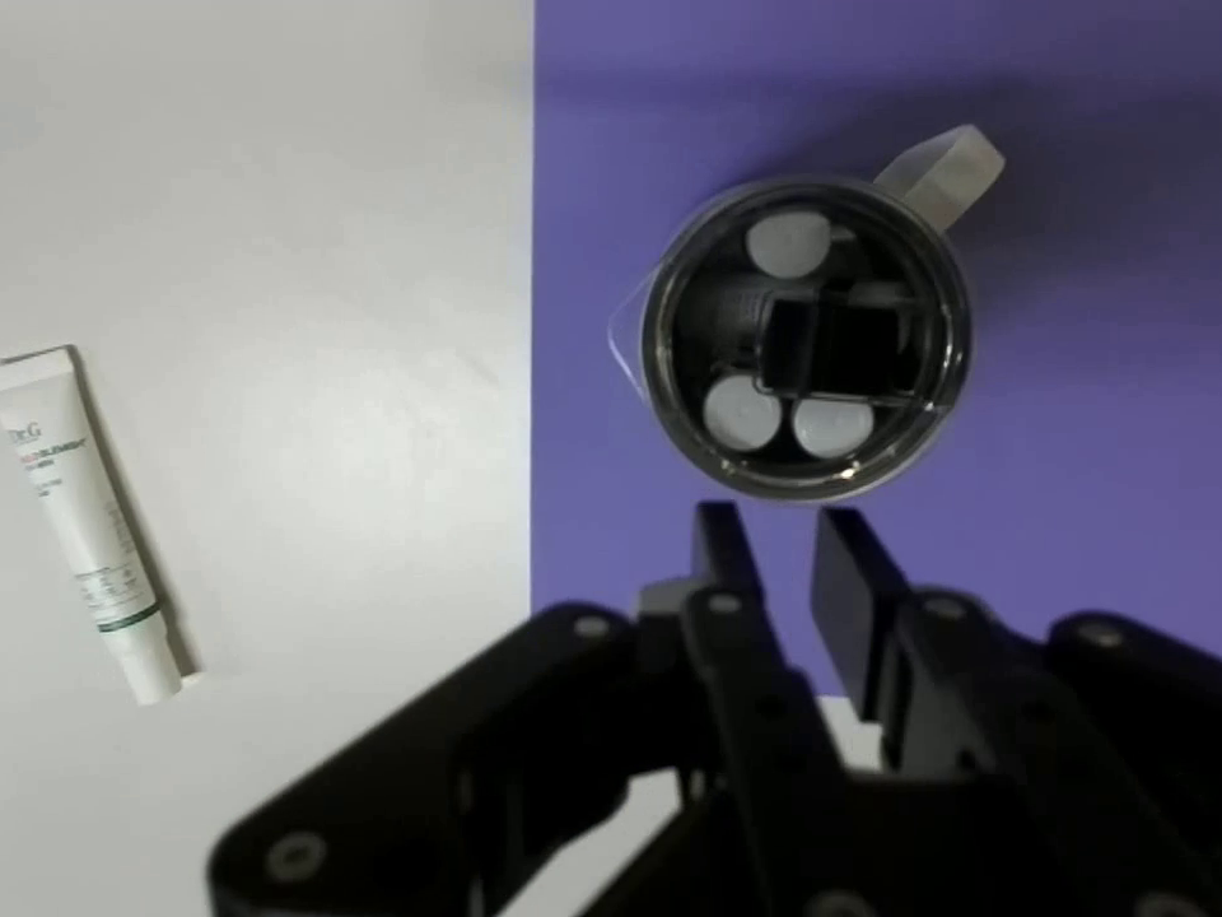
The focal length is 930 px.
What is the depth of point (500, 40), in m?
0.32
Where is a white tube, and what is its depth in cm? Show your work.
Pixel: (84, 524)
Endpoints: (18, 361), (178, 689)
Size in pixels = sqrt((178 - 18)^2 + (689 - 361)^2) = 365 px
True size: about 14.2 cm
Distance from the camera = focal length * true size / size in pixels = 930 * 14.2 / 365 = 36.2 cm
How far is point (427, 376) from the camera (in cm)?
35.1
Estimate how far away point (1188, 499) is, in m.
0.34
